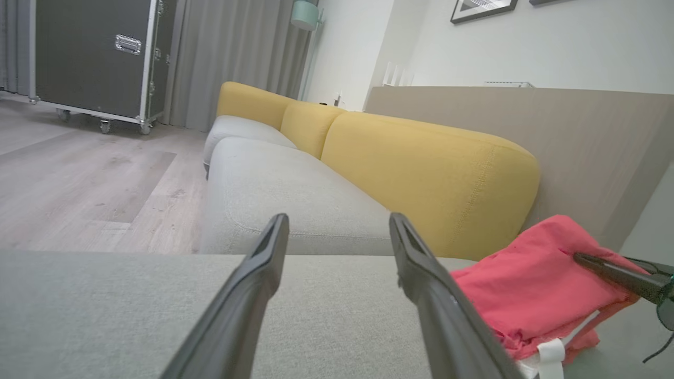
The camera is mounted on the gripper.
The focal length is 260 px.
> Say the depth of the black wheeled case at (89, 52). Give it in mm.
approx. 1712 mm
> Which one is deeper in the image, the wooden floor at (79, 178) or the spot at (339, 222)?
the wooden floor at (79, 178)
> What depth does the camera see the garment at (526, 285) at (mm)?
approx. 291 mm
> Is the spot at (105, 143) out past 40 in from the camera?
yep
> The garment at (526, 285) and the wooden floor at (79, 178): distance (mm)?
approx. 1692 mm
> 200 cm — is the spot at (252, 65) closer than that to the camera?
nope
